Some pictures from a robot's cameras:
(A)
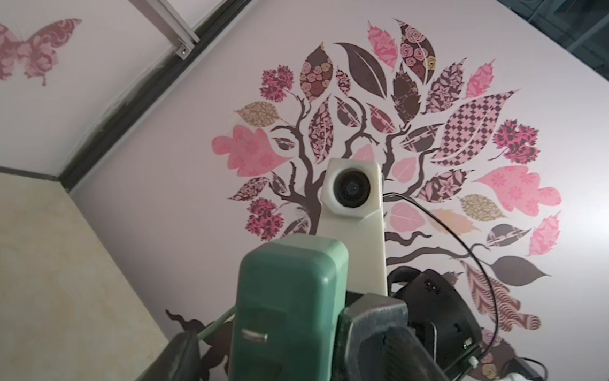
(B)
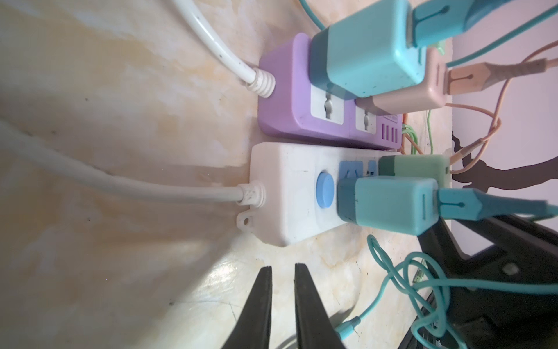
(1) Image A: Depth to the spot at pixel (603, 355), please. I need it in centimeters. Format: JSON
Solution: {"value_cm": 67.8}
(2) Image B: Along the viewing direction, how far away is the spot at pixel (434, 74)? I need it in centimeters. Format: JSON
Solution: {"value_cm": 10.8}
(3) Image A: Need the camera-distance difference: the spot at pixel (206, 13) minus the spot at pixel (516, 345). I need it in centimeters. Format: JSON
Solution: {"value_cm": 10.6}
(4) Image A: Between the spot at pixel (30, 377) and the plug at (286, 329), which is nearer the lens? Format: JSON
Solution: {"value": "plug at (286, 329)"}
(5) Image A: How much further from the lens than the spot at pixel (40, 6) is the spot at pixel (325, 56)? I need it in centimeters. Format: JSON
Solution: {"value_cm": 25.7}
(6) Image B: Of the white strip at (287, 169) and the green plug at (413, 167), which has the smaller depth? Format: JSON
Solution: {"value": "white strip"}
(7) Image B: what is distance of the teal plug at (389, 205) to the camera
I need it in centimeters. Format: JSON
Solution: {"value_cm": 10.7}
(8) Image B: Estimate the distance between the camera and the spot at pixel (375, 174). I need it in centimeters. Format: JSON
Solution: {"value_cm": 16.4}
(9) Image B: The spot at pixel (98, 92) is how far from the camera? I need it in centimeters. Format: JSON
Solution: {"value_cm": 7.4}
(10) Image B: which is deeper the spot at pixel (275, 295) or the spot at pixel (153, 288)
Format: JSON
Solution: {"value": "spot at pixel (275, 295)"}
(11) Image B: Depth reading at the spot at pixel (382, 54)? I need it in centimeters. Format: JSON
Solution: {"value_cm": 8.0}
